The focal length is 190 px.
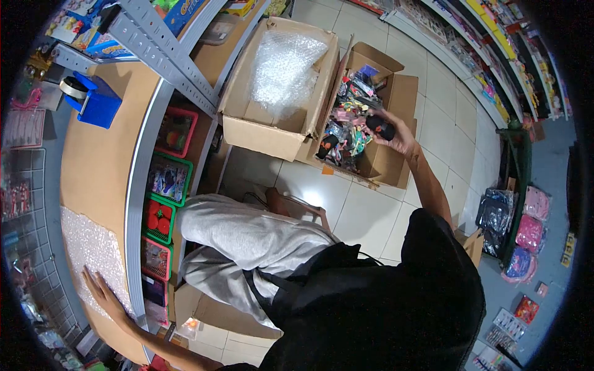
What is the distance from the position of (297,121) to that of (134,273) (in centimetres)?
62.7

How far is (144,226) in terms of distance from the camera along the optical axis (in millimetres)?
479

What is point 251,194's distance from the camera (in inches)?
36.72

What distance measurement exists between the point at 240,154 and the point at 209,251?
20.86 inches

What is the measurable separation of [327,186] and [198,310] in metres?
1.34

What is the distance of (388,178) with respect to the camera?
51.7cm

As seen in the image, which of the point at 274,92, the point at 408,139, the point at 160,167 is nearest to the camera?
the point at 408,139

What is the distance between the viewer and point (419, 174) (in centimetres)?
38.8

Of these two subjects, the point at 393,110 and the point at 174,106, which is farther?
the point at 393,110

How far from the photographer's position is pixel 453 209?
3.777 feet

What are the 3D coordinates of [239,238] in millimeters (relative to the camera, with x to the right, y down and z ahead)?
(-122, 119, 433)

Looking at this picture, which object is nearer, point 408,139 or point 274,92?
point 408,139

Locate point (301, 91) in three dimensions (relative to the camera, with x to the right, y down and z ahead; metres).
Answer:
(0.037, -0.333, 0.592)

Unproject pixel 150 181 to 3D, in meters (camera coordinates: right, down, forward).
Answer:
(-0.420, -0.023, 0.456)

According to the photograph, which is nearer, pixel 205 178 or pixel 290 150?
pixel 290 150

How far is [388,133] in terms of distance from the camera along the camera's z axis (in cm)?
42.6

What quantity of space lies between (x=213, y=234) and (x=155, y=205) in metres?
0.23

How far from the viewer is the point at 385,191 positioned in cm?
107.5

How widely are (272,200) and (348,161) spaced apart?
1.297ft

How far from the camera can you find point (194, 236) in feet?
1.44

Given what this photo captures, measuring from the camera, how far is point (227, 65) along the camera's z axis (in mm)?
439

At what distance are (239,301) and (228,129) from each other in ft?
1.56

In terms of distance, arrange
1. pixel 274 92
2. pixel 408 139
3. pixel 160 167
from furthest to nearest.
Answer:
pixel 274 92 → pixel 160 167 → pixel 408 139
